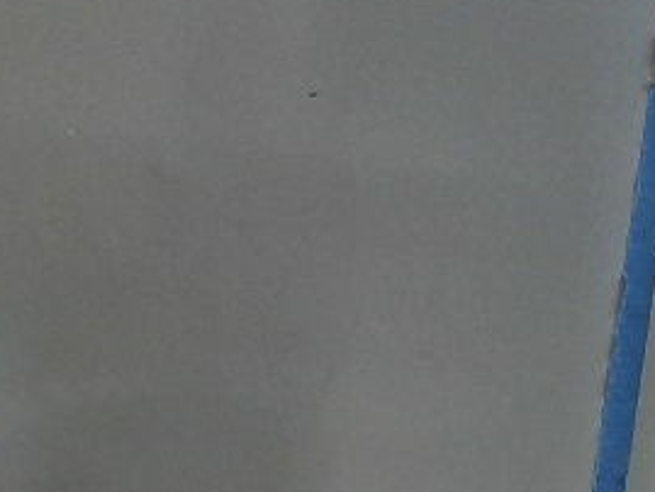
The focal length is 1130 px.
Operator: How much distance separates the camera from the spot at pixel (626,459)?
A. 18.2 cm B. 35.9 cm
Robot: B
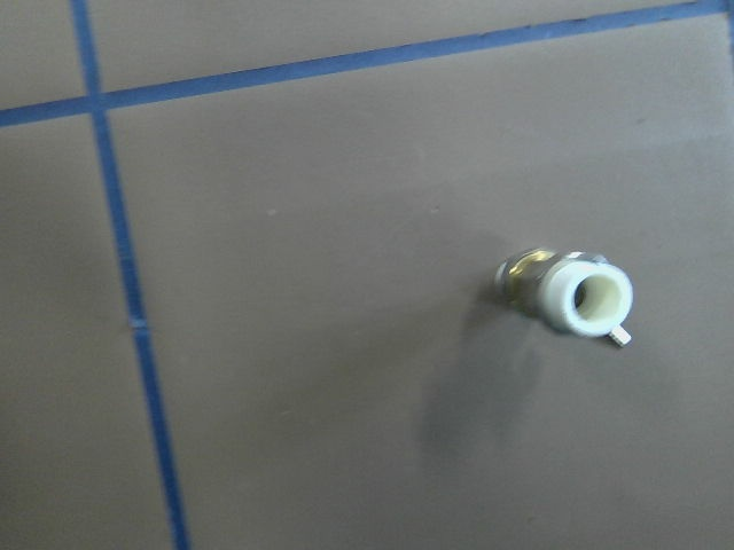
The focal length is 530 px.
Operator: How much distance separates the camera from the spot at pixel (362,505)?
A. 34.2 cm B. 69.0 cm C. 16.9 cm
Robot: A
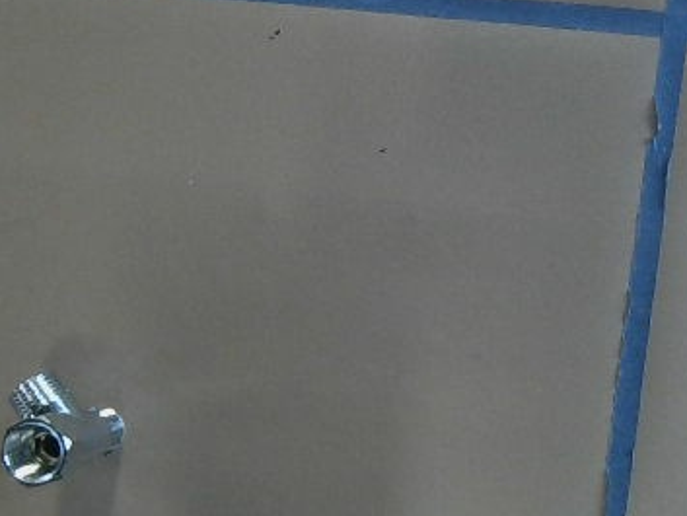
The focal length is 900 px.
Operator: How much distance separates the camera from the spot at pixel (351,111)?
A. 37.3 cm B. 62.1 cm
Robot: A
